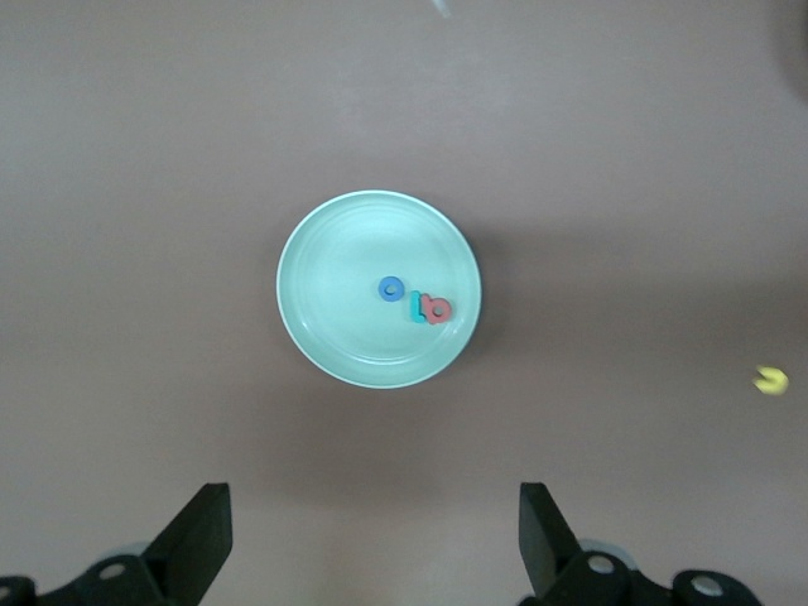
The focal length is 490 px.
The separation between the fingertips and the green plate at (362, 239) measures 33.8 cm.
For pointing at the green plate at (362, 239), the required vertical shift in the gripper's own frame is up.
